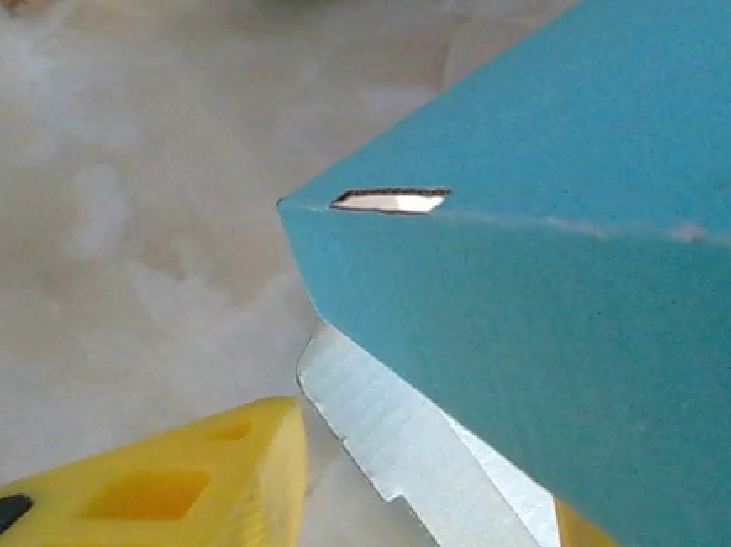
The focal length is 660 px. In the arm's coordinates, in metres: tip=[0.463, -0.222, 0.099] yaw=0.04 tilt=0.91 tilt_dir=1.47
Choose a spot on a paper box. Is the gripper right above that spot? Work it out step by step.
Paper box: at (609, 254)
Spot straight below the gripper: (429, 434)
Gap right in the picture ≈ 0.002 m
Gap up in the picture ≈ 0.007 m
Picture right, in the arm's axes = (cos(yaw), sin(yaw)) = (cos(0.04), sin(0.04)) = (0.999, 0.040)
Picture up, in the arm's axes = (-sin(yaw), cos(yaw)) = (-0.040, 0.999)
Move = gap right × picture right + gap up × picture up = 0.002 × (0.999, 0.040) + 0.007 × (-0.040, 0.999) = (0.002, 0.007) m
New position = tip + move = (0.463, -0.222) + (0.002, 0.007) = (0.465, -0.215) m
Length of the move = √(0.002² + 0.007²) = 0.007 m
Lined up (within 0.02 m)? 0.007 < 0.02, so yes
